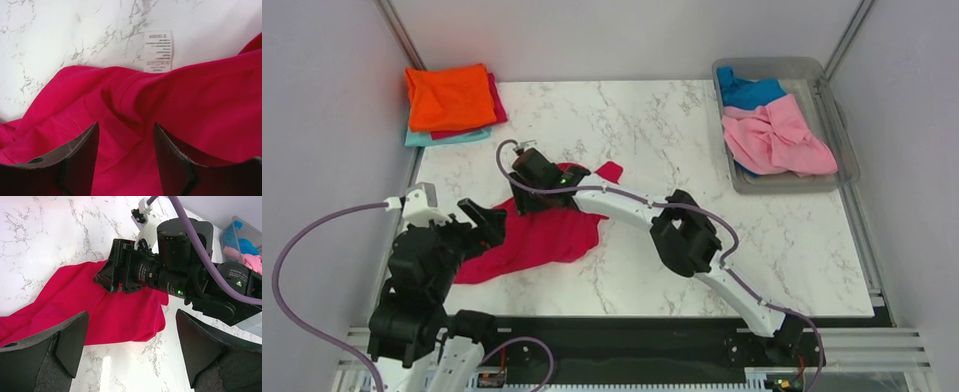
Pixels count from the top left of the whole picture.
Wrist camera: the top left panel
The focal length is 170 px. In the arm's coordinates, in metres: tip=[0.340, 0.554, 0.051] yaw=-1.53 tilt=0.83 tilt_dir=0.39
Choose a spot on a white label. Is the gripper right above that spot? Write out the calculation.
White label: at (158, 51)
Where the gripper would land: (127, 126)
Gap right in the image ~ 0.024 m
Gap up in the image ~ 0.069 m
Image right, in the arm's axes = (cos(yaw), sin(yaw)) = (cos(-1.53), sin(-1.53)) = (0.041, -0.999)
Image up, in the arm's axes = (-sin(yaw), cos(yaw)) = (0.999, 0.041)
Move = gap right * image right + gap up * image up = 0.024 * (0.041, -0.999) + 0.069 * (0.999, 0.041) = (0.070, -0.021) m
Goal = tip + move = (0.340, 0.554) + (0.070, -0.021) = (0.410, 0.533) m
Length of the move = sqrt(0.070**2 + (-0.021)**2) = 0.073 m
Lined up (within 0.02 m)? 0.073 >= 0.02, so no
